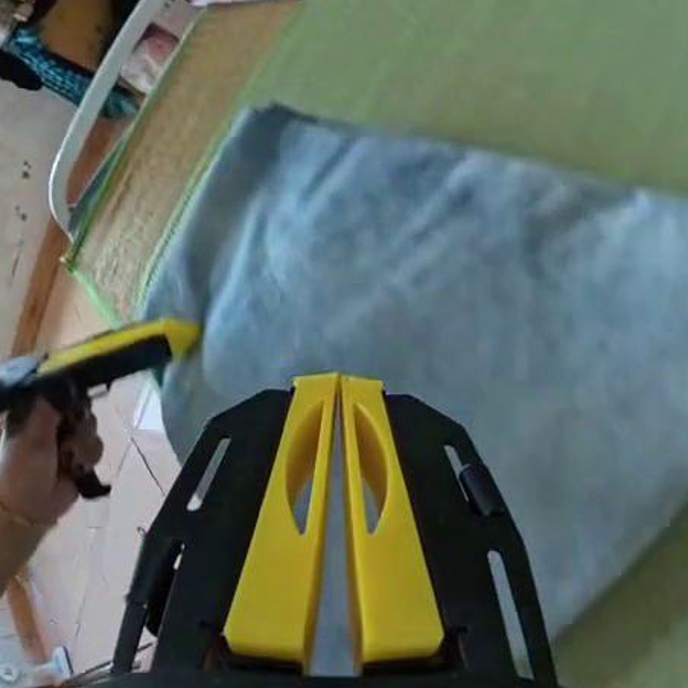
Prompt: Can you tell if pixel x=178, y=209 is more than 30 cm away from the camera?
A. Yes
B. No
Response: A. Yes

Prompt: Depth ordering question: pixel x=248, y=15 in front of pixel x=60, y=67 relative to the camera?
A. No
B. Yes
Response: B. Yes

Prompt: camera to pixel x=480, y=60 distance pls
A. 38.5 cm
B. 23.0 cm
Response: A. 38.5 cm

